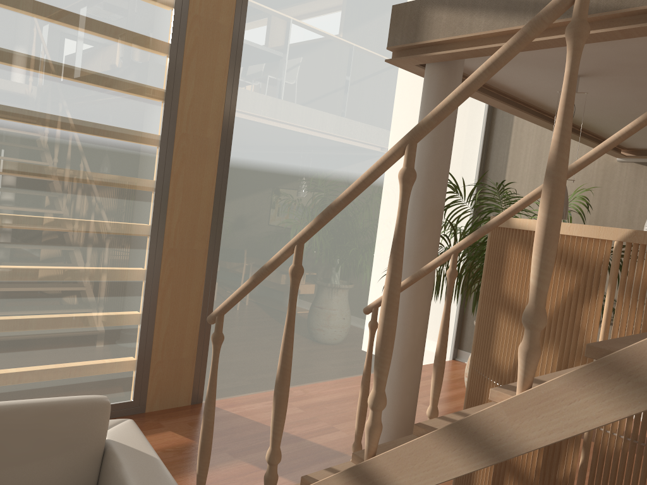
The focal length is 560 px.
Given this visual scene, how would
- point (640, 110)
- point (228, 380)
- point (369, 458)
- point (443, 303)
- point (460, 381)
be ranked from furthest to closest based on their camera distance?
point (443, 303)
point (460, 381)
point (228, 380)
point (640, 110)
point (369, 458)

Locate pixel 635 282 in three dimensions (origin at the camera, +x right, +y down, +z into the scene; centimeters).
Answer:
(117, 15, 210)

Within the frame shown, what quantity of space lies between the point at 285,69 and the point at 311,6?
58 cm

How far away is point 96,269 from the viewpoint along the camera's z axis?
356 cm

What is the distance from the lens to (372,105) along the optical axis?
509 centimetres

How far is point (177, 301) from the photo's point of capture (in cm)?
398

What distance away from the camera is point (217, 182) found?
13.4ft

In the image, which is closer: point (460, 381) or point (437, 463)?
point (437, 463)

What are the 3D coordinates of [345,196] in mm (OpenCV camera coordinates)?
(69, -142, 1713)

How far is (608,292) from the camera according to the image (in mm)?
2167

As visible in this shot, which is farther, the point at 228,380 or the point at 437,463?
the point at 228,380

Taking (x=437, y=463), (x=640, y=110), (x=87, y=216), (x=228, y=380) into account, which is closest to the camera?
(x=437, y=463)

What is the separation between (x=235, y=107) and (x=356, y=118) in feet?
4.19

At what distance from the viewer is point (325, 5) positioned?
4.56 metres

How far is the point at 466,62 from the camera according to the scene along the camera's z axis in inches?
123

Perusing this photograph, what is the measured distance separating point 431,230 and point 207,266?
1.84 m

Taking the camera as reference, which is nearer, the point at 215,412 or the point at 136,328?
the point at 136,328

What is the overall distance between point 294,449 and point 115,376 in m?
1.29

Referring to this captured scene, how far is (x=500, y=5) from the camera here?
8.34ft

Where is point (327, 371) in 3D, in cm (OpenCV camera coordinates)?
(4, 118, 515)

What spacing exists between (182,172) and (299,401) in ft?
6.69

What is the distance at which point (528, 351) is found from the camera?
1265mm

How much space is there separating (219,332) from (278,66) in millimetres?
2733
